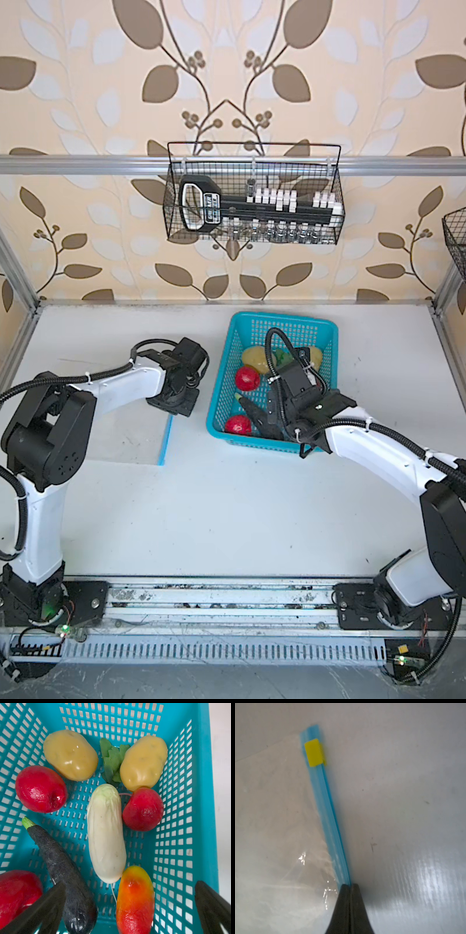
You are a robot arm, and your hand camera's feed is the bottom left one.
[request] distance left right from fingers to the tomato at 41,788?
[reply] left by 11.2 cm
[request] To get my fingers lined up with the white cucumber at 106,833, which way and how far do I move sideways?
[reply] left by 2.9 cm
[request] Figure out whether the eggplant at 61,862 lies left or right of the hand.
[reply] left
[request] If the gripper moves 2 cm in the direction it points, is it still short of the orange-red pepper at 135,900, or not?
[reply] yep
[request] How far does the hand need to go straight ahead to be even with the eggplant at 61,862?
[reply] 6.3 cm
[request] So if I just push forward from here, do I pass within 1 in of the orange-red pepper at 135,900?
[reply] nope
